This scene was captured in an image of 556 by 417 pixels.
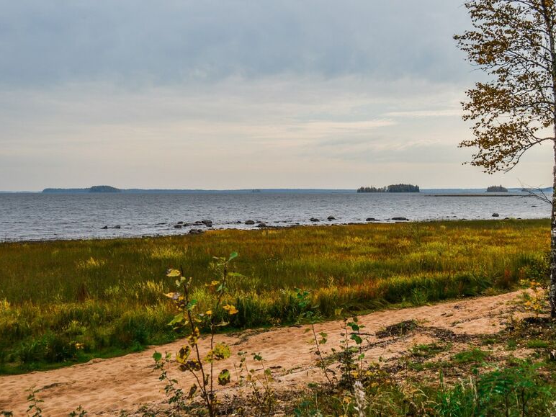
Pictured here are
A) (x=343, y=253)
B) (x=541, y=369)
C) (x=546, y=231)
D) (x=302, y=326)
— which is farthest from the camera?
(x=546, y=231)

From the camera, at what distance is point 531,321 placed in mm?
8656

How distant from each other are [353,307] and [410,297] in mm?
2231

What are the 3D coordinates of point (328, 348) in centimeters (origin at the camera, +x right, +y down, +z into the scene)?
(104, 291, 823)

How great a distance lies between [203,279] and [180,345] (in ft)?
19.5

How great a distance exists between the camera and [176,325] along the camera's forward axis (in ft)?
34.6

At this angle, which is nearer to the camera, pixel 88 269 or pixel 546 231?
pixel 88 269

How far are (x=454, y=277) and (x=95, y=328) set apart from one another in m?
12.0

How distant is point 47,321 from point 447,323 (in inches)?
404

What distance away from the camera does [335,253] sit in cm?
2169

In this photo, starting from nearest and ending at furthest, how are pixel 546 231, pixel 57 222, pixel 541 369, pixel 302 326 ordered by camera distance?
pixel 541 369 < pixel 302 326 < pixel 546 231 < pixel 57 222

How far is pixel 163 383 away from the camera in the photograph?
696 cm

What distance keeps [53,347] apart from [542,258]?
59.1 feet

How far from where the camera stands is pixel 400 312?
11552mm

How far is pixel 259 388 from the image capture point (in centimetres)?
566

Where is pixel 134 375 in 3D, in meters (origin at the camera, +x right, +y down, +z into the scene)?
(-2.77, 3.22, 7.77)

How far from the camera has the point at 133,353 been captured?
30.8 feet

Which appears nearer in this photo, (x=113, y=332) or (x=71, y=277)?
(x=113, y=332)

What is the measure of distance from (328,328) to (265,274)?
21.2ft

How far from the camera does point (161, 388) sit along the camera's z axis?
22.0 feet

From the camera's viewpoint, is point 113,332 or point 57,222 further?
point 57,222

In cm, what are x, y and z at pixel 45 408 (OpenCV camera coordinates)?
(-364, 314, 634)

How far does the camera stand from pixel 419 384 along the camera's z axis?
545 centimetres
